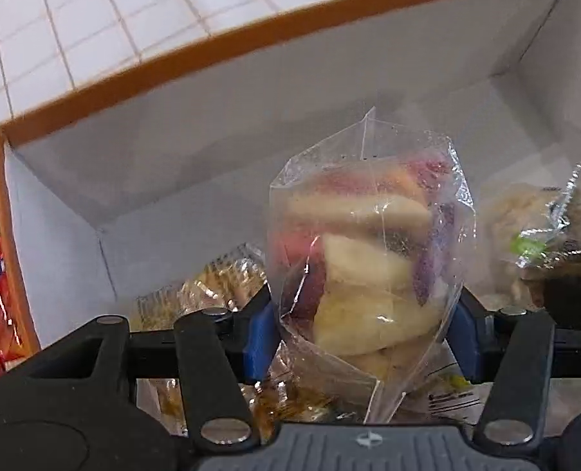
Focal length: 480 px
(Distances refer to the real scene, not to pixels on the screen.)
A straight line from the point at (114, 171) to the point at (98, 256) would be six centimetres long.
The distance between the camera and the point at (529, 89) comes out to twenty-eight centimetres.
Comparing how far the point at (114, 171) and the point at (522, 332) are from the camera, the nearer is the point at (522, 332).
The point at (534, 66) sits twenty-six centimetres from the camera.
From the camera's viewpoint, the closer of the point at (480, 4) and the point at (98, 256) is the point at (480, 4).
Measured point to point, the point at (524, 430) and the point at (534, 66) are twenty-seven centimetres apart.
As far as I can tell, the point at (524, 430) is six centimetres from the camera.
